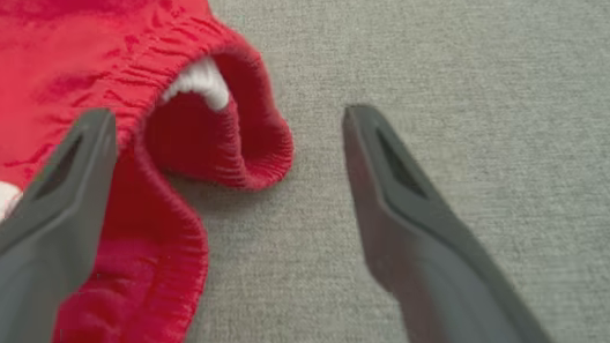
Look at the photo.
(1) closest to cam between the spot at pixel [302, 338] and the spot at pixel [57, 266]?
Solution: The spot at pixel [57, 266]
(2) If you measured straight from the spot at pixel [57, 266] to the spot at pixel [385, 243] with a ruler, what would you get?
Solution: 4.7 centimeters
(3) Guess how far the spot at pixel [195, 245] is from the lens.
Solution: 17.0 centimeters
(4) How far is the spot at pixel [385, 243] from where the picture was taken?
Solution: 8.8 centimeters
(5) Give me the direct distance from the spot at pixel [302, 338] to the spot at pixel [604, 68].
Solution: 15.9 centimeters
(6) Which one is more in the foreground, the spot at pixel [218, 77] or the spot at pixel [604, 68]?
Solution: The spot at pixel [218, 77]
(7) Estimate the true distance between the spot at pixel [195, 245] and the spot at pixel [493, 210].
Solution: 9.4 centimeters
